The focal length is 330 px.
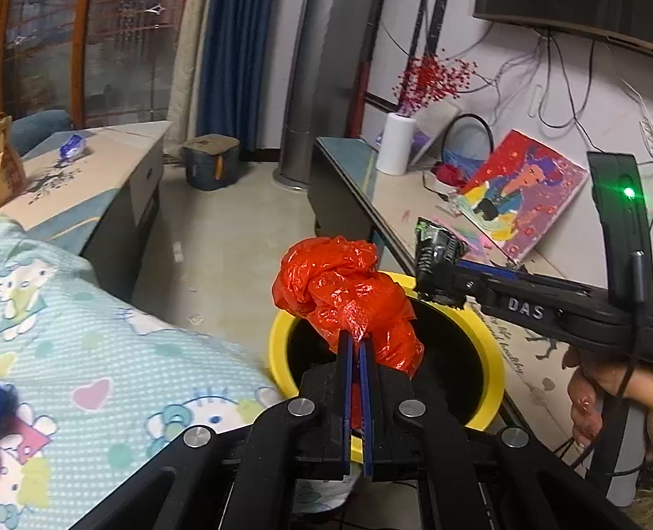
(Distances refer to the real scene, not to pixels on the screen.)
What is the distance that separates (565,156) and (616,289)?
2.444ft

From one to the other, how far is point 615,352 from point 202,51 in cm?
207.9

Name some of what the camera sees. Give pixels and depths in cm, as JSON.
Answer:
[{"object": "yellow-rimmed black bin", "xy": [488, 364], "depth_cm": 34.5}, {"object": "patterned blanket", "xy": [104, 332], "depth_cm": 23.6}, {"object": "crumpled red plastic bag", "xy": [345, 292], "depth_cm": 14.0}]

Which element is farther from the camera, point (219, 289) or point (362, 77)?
point (362, 77)

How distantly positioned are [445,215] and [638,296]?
0.775 metres

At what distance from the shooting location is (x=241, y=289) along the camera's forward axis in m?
1.159

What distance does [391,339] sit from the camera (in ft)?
0.432

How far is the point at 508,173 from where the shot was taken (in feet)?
2.514

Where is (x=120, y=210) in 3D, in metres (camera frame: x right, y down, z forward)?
(-0.607, -0.153, 0.827)

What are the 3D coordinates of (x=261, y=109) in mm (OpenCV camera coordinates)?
(-430, -990, 1938)

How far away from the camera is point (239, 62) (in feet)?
5.325

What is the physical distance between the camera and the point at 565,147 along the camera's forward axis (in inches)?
24.81

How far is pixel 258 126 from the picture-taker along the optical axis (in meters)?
2.002

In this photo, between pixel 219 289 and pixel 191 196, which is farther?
pixel 191 196

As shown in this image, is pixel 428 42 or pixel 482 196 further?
pixel 428 42

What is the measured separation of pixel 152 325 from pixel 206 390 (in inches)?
3.64

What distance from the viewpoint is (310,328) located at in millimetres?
416

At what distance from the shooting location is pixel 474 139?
3.106 ft
